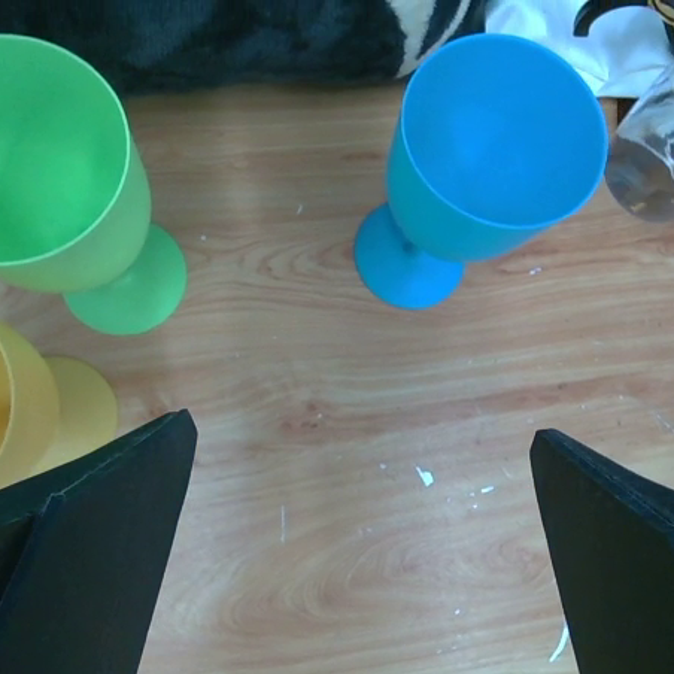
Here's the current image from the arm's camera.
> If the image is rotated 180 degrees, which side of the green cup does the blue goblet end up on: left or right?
Left.
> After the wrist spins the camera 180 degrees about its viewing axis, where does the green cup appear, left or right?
Right.
